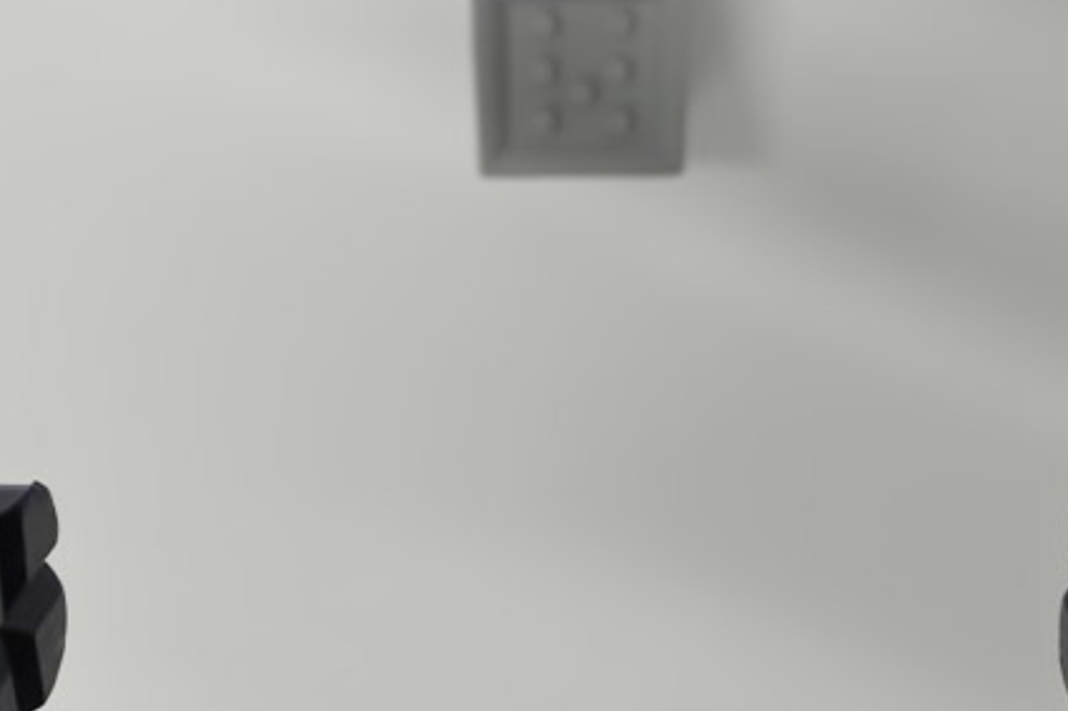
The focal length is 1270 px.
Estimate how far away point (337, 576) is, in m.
0.427
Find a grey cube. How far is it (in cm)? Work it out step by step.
Pixel: (579, 28)
Opposite edges: (476, 62), (687, 62)
Size in the image = 687 - 476 = 211 px
Real size ≈ 5.4 cm
Depth = focal length * real size / size in the image = 1270 * 5.4 / 211 = 32.5 cm
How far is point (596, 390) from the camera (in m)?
0.408
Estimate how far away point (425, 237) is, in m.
0.393
